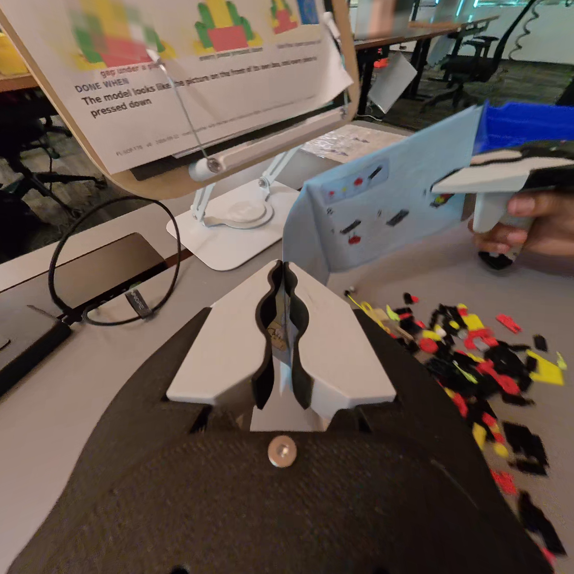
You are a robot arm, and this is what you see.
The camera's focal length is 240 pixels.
Question: Using depth, how far is the spot at pixel column 231, row 208 from the booklet near column 388, row 214?
[A] 78 millimeters [B] 487 millimeters [C] 264 millimeters [D] 143 millimeters
Answer: C

Question: I'd like to know the distance between the counter near column 435, row 273 and the stand near column 236, row 236.
[A] 280 millimeters [B] 127 millimeters [C] 189 millimeters
Answer: A

Question: Estimate how far the spot at pixel column 319, row 121 lies from the spot at pixel column 566, row 270 in the physical scene.
[A] 363 millimeters [B] 1666 millimeters [C] 778 millimeters [D] 3571 millimeters
Answer: A

Question: distance from camera to the stand near column 236, row 236?
[A] 365 millimeters [B] 168 millimeters
Answer: A

